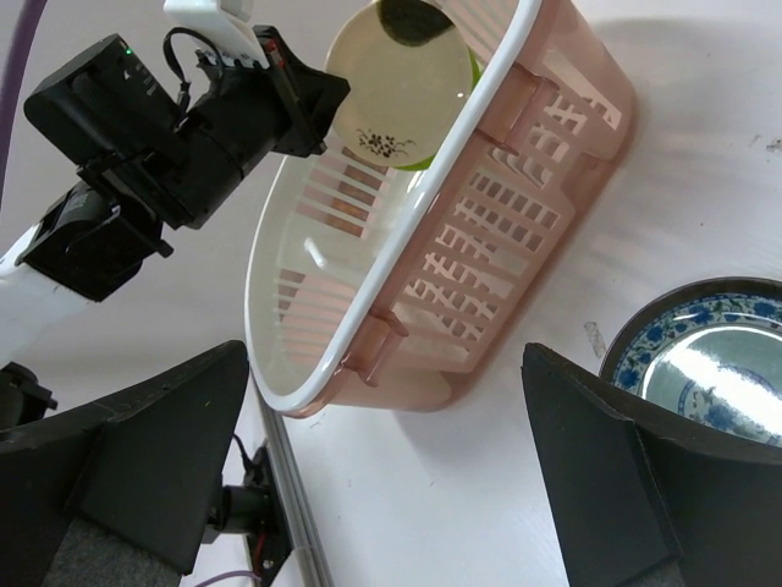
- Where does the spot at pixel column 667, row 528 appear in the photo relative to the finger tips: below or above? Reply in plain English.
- In the photo, the spot at pixel column 667, row 528 is below the finger tips.
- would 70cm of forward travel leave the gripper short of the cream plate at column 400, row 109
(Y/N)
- N
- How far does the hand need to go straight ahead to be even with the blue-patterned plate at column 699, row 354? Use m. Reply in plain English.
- To be level with the blue-patterned plate at column 699, row 354, the gripper must still advance 0.080m.
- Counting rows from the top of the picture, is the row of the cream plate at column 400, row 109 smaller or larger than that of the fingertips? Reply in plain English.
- The row number is smaller for the cream plate at column 400, row 109.
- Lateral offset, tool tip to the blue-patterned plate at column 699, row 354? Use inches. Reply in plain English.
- The lateral offset of the blue-patterned plate at column 699, row 354 from the gripper fingertips is 7.5in right.
